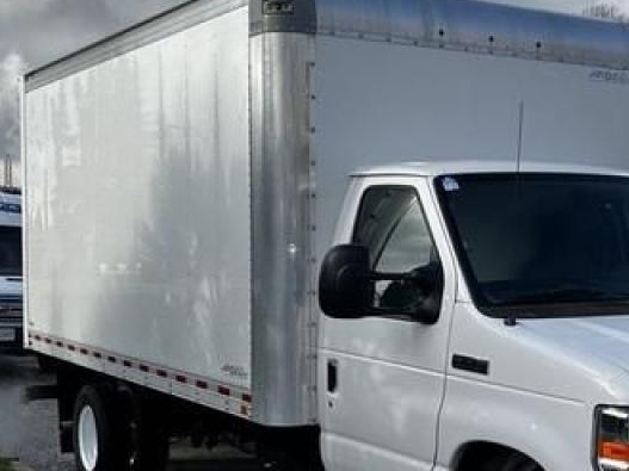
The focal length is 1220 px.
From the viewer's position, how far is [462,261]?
5.31m

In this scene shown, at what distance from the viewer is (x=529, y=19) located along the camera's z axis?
7093 mm

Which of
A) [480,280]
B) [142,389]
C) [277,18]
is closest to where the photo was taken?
[480,280]

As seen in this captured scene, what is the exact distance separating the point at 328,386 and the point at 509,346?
1.53 m

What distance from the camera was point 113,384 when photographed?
357 inches

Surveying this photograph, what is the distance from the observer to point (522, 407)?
15.4 ft

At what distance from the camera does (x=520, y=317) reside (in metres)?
4.97

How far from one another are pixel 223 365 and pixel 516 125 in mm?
2123

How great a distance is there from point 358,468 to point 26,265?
229 inches

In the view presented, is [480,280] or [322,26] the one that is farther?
[322,26]

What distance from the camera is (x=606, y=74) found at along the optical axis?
7.27 m

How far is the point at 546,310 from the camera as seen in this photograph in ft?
16.6

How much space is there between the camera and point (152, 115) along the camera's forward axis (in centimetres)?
792

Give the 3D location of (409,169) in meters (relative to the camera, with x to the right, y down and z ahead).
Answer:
(0.46, -0.31, 5.85)

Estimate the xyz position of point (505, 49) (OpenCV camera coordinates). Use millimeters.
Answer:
(1088, -1062, 6919)

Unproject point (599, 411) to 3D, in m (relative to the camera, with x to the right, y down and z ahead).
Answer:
(1.03, 0.64, 4.30)

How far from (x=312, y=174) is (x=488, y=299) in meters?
1.51

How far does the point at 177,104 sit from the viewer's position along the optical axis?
749 cm

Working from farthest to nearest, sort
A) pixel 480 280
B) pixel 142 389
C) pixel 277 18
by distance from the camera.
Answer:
pixel 142 389 → pixel 277 18 → pixel 480 280

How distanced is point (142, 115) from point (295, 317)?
2.38 metres

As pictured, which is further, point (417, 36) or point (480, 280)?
point (417, 36)

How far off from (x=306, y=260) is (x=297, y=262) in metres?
0.05
